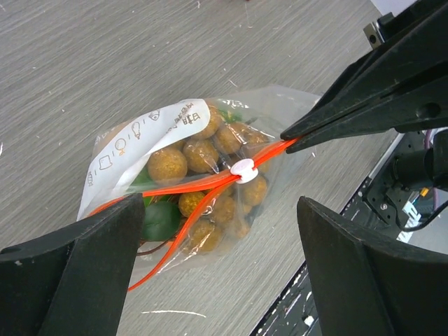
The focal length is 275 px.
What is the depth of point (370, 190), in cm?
45.6
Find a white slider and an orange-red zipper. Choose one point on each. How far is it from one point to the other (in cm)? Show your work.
White slider: at (243, 169), depth ~ 16.8 cm
Orange-red zipper: at (209, 184), depth ~ 16.6 cm
Offset in the image plane ~ 2.2 cm
Depth offset = 16.8 - 16.6 = 0.2 cm
Distance = sqrt(offset in the image plane**2 + depth offset**2) = sqrt(2.2**2 + 0.2**2) = 2.2 cm
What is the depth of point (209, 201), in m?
0.179
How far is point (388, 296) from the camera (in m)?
0.068
